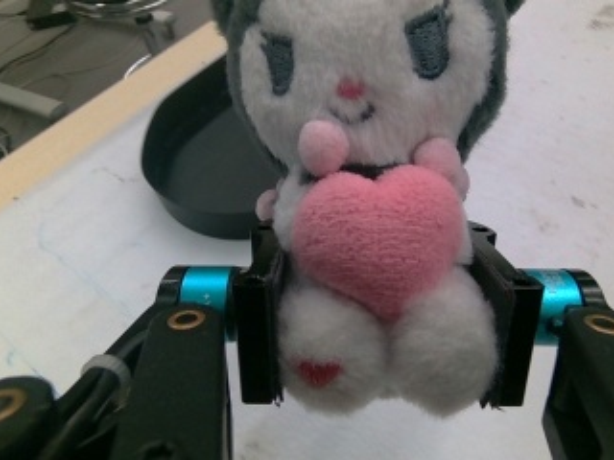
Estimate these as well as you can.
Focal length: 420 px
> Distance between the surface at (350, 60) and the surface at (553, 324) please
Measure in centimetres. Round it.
6 centimetres
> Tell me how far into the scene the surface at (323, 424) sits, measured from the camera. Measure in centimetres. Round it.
21 centimetres
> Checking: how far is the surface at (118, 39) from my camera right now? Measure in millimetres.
1689 millimetres
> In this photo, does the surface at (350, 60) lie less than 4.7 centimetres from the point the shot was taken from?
No
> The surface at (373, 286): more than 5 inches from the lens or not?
No
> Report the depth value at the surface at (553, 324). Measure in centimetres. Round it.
8 centimetres
